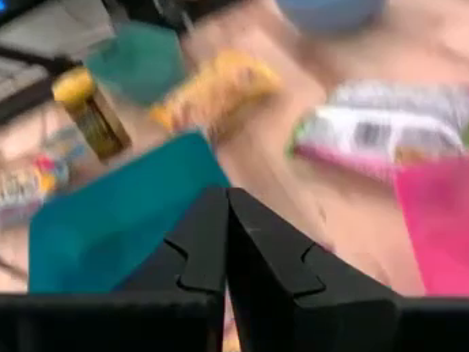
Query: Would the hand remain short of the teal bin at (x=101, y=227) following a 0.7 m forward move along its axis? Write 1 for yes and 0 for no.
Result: 0
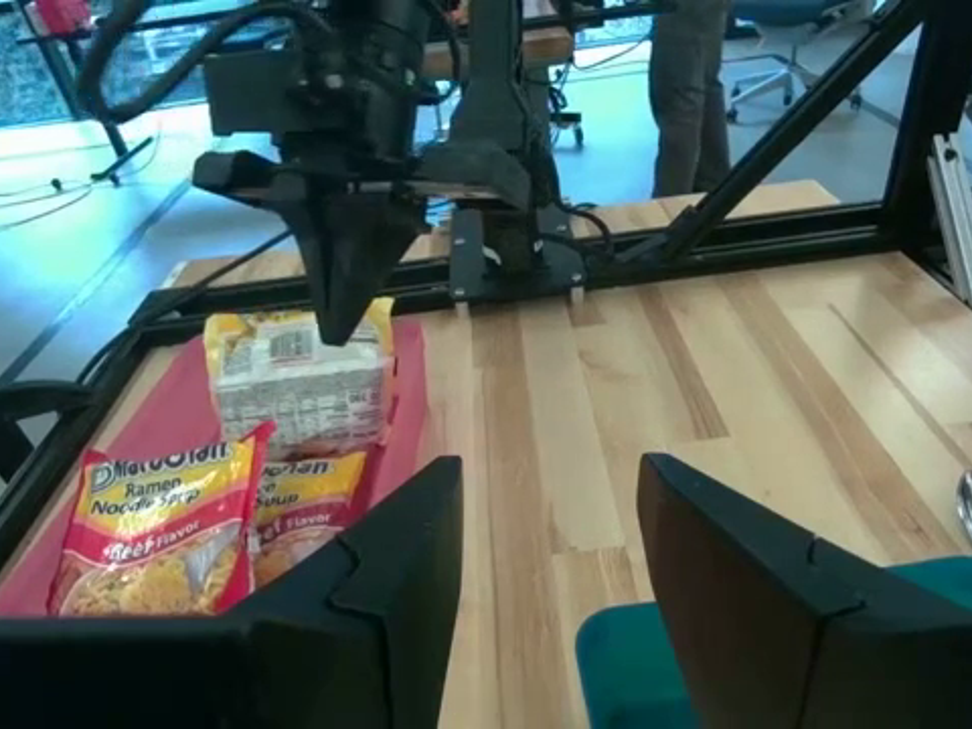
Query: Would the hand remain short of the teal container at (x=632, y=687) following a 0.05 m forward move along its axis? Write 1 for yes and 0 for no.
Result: 1
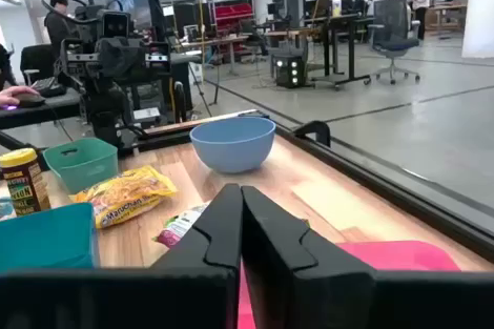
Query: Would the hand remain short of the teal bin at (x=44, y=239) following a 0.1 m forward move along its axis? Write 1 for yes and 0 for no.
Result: 1
